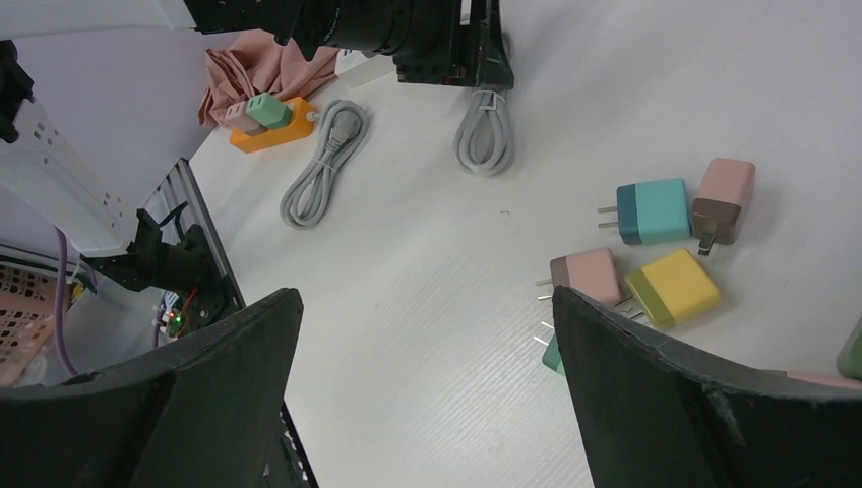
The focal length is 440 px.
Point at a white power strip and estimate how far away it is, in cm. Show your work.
Pixel: (360, 68)
Opposite edges: (335, 66), (384, 74)
Apparent size = √((384 − 335)² + (74 − 66)²) = 50 px
Real size ≈ 6.8 cm
Distance from the camera = focal length × real size / apparent size = 440 × 6.8 / 50 = 59.8 cm
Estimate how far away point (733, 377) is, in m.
0.073
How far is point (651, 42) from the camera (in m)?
0.386
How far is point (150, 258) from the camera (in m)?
0.555
